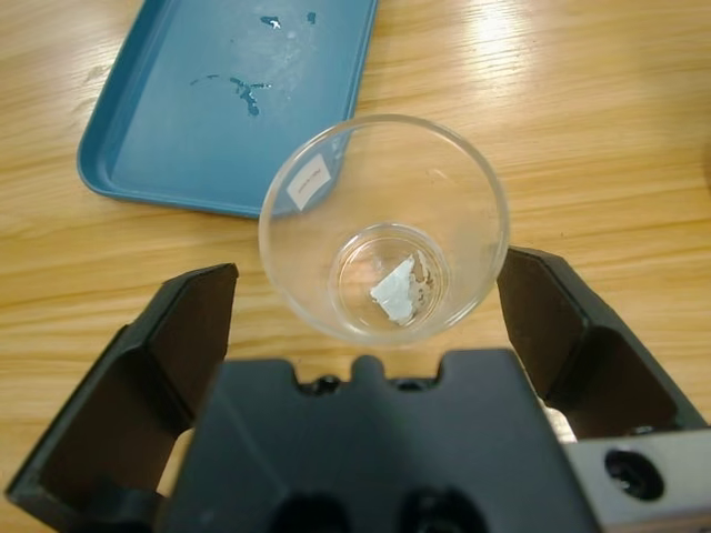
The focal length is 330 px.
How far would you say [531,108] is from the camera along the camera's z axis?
18.9 centimetres

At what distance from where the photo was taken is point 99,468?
6.1 centimetres

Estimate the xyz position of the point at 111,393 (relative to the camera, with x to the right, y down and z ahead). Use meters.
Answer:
(-0.050, 0.021, 0.066)

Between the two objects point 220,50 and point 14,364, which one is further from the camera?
point 220,50

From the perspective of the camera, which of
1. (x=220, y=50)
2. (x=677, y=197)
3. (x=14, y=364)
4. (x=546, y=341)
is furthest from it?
(x=220, y=50)

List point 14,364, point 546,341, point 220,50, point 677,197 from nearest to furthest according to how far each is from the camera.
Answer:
1. point 546,341
2. point 677,197
3. point 14,364
4. point 220,50

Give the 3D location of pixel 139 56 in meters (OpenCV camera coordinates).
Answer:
(-0.156, -0.162, 0.225)

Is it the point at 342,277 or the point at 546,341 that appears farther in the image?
the point at 342,277

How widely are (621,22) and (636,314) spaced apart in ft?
0.601

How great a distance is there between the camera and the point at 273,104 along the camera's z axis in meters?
0.207

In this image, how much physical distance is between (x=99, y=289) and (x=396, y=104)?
0.209 m

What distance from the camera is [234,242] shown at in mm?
191

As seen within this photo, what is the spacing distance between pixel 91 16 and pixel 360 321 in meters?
0.324

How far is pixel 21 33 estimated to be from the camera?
256 mm

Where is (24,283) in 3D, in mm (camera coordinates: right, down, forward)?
(-211, -3, 201)

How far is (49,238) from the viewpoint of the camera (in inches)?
8.11

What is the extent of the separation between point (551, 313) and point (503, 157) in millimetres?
131

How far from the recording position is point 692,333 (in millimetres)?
154

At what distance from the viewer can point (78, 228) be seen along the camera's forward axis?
0.205 meters

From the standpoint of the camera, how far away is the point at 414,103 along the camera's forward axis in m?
0.199

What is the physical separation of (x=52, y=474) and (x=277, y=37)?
0.848 feet

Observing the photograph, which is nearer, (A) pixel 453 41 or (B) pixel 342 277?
(B) pixel 342 277

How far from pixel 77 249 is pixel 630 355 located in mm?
270
